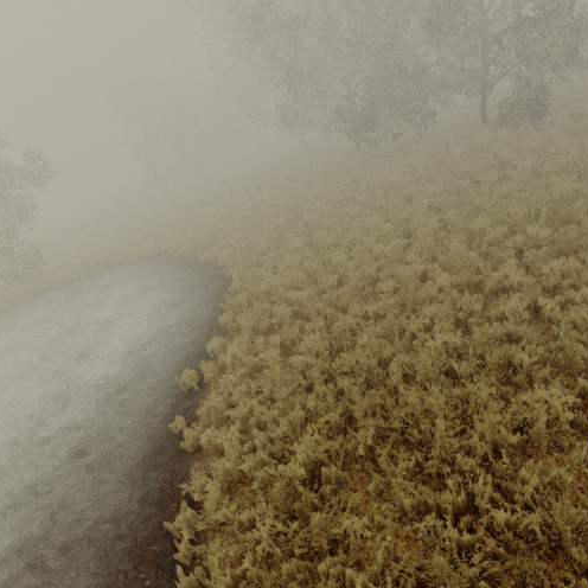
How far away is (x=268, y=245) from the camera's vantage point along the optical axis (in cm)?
1564

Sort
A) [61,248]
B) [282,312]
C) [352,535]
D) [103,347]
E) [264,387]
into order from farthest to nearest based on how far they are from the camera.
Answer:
1. [61,248]
2. [103,347]
3. [282,312]
4. [264,387]
5. [352,535]

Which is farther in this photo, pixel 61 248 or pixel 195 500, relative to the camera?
pixel 61 248

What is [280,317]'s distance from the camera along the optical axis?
9.70 m

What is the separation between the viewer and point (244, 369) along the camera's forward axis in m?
8.16

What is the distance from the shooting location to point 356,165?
24.3 metres

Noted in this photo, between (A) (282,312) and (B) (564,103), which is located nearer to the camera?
(A) (282,312)

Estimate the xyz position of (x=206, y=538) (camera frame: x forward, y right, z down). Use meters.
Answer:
(5.25, -1.19, 3.39)

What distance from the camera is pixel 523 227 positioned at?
31.4 ft

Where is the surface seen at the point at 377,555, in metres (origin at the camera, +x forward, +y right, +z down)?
(4.13, 0.94, 2.93)

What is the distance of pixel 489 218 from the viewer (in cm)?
1063

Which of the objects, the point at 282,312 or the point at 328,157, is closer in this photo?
the point at 282,312

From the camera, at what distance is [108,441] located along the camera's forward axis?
314 inches

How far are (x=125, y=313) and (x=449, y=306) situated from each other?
1170 cm

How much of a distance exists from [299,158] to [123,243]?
18.9m

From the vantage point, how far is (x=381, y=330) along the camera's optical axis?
7.68m

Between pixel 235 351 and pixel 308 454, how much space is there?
3624mm

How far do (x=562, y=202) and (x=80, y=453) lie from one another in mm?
13558

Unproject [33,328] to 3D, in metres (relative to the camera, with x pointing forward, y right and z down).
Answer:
(16.32, -10.66, 1.46)

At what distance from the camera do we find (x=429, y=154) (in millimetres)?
20124

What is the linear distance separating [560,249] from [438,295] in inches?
114

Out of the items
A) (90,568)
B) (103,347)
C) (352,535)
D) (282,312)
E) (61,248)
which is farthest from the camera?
(61,248)

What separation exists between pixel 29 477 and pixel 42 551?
2265 mm
